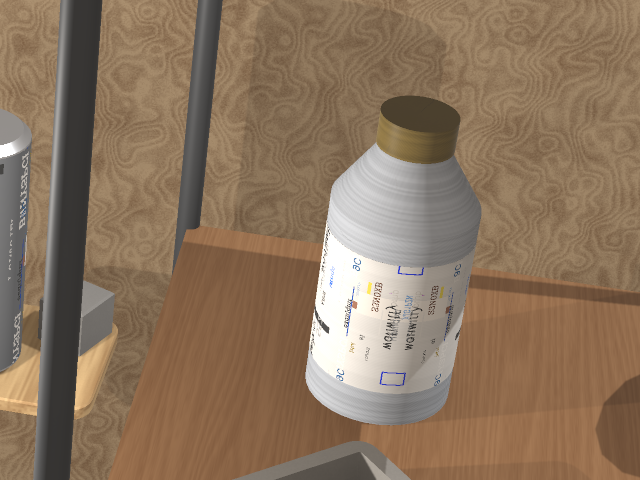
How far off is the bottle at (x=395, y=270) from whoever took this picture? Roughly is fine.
72 cm
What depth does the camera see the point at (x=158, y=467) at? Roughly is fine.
71 cm
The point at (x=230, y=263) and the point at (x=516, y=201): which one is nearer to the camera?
the point at (x=230, y=263)
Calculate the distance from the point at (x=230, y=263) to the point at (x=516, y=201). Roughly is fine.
64 cm
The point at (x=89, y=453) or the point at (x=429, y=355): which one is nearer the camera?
the point at (x=429, y=355)
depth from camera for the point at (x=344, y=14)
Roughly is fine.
137 cm
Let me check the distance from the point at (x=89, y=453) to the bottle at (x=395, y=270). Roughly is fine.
87 cm
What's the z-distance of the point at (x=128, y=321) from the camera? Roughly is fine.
149 cm
